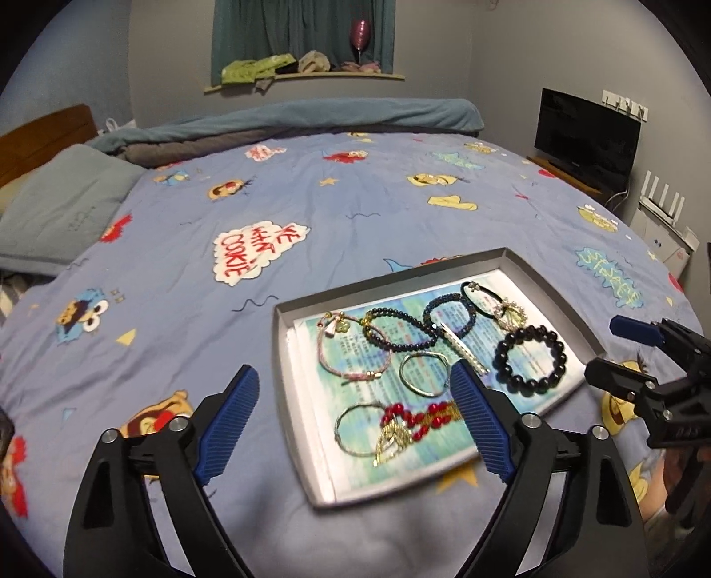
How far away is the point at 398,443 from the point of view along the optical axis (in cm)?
18.6

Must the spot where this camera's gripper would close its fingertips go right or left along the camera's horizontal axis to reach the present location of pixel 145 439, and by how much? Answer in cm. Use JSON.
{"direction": "left", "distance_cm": 6.7}

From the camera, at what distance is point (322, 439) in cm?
19.2

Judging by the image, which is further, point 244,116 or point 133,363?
point 244,116

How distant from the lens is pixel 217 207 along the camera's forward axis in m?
0.50

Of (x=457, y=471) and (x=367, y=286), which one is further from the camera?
(x=367, y=286)

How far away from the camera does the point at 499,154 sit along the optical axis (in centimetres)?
83.6

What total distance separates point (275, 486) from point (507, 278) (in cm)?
34.1

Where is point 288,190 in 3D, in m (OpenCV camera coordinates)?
(-0.143, -0.221, 0.545)

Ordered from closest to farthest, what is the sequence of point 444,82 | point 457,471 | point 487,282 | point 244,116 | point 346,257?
point 457,471
point 487,282
point 346,257
point 244,116
point 444,82

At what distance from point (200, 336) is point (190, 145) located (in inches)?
37.72

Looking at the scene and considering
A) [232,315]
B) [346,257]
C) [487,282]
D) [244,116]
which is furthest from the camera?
[244,116]

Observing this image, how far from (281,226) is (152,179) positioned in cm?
64.6

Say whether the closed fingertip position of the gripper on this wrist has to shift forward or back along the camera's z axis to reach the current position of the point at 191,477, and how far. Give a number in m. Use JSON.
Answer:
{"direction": "back", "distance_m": 0.082}

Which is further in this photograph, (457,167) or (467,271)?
(457,167)

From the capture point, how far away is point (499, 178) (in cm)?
62.7

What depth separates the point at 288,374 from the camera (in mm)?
230

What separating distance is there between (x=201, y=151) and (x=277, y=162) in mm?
421

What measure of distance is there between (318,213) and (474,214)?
0.28 m

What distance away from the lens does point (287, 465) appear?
0.572 feet

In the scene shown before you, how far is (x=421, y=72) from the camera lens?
1.74 m

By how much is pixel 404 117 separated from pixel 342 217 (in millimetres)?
881

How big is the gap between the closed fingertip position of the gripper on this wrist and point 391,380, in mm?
113

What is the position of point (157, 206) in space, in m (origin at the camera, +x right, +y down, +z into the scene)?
(-0.479, -0.214, 0.513)

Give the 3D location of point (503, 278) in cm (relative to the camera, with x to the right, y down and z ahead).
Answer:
(19.1, -2.0, 31.7)

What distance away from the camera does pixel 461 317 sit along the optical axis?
0.28m

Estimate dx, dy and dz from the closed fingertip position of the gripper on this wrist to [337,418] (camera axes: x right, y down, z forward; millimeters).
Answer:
(-14, 65, 73)
